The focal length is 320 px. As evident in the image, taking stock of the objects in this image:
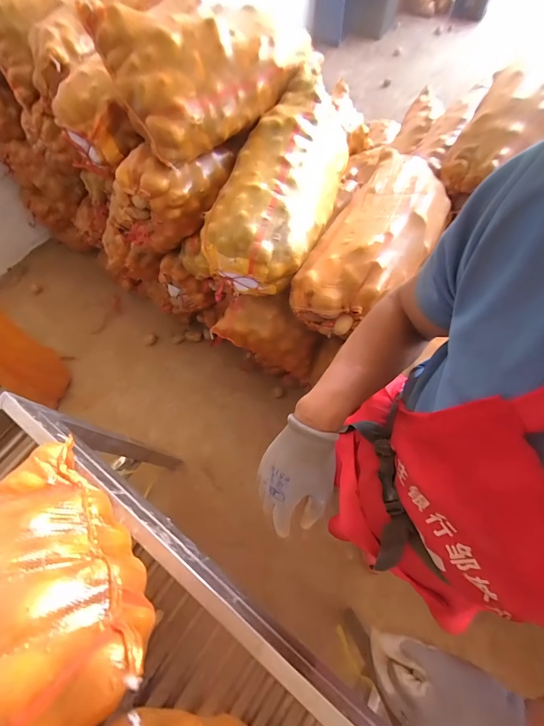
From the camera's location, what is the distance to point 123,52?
2.575 ft

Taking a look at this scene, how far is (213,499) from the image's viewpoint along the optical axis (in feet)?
4.675

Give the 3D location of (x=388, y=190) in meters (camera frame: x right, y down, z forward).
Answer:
(0.375, -0.556, 1.030)

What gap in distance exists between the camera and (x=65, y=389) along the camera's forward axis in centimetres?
147.7

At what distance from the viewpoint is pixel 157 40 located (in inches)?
31.52

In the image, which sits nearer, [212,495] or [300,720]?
[300,720]

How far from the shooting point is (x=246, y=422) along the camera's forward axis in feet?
4.916

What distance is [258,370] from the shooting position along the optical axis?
163.1 centimetres

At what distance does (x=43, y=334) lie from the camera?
2.062 m

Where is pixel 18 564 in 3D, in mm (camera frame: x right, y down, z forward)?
(-288, 229, 363)

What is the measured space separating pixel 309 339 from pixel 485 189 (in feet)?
2.807

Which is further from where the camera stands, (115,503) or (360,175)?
(360,175)

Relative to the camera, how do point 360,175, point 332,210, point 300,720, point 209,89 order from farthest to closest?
point 360,175 → point 332,210 → point 209,89 → point 300,720

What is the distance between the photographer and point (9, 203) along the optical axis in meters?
1.849

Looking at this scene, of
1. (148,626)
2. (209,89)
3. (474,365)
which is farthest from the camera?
(209,89)

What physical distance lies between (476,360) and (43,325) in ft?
8.023

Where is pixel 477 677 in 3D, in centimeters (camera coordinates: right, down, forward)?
(20.7, 31.7, 32.3)

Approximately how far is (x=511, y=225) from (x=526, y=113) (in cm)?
132.0

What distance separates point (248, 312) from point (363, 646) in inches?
41.48

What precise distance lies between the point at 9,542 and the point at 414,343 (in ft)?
1.855

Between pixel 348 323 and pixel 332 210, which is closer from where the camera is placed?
pixel 348 323

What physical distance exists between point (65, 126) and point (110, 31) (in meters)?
0.284

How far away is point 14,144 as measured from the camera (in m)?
1.453
